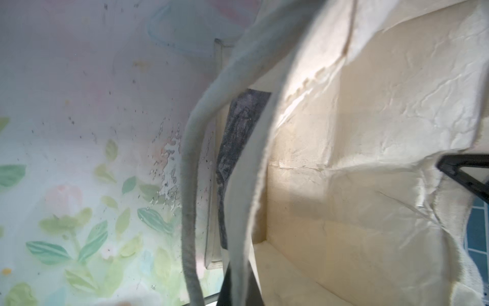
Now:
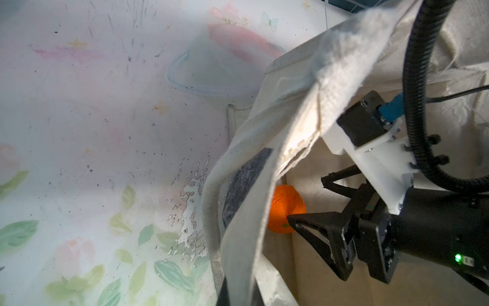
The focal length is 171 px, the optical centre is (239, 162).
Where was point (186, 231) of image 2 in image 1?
[166, 185]
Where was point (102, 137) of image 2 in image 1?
[81, 91]
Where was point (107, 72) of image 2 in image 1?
[82, 21]
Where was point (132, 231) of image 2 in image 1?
[115, 181]
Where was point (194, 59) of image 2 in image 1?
[176, 12]
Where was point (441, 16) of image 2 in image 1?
moved
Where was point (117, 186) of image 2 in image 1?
[100, 139]
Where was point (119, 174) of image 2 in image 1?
[101, 128]
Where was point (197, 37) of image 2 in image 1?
out of view
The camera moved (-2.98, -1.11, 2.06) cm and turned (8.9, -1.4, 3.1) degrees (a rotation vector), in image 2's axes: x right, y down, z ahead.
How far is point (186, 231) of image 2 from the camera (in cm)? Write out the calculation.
Same point in image 1: (166, 185)
Lens distortion: small, but non-square pixels can throw off triangulation
Estimated depth ≈ 25.0 cm
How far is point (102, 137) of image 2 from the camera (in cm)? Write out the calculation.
Same point in image 1: (81, 91)
Lens distortion: small
Corrected for the turn = (81, 91) rotated by (-8.9, 1.4, -3.1) degrees = (93, 129)
Parallax in x = 93 - 102 = -9 px, too small to triangulate
Estimated depth ≈ 23.3 cm
